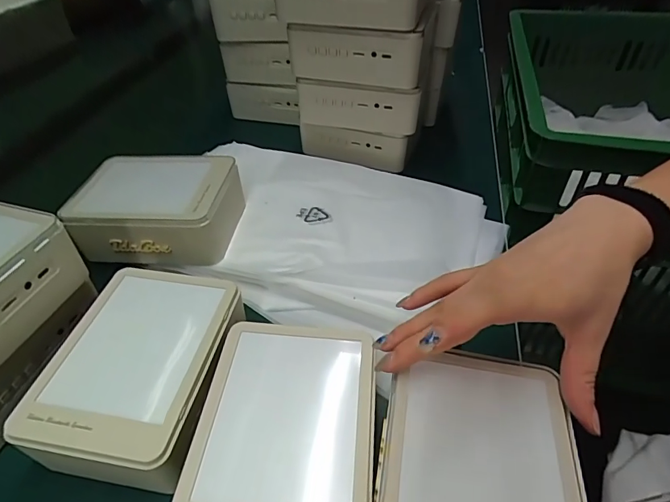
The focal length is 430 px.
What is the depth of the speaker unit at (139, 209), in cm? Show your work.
Edges: (58, 211), (243, 209)
True span ≈ 18.4 cm
Apparent span = sqrt((243 - 58)^2 + (211 - 209)^2) = 185 px
Distance = focal length * true span / apparent span = 430 * 18.4 / 185 = 42.8 cm
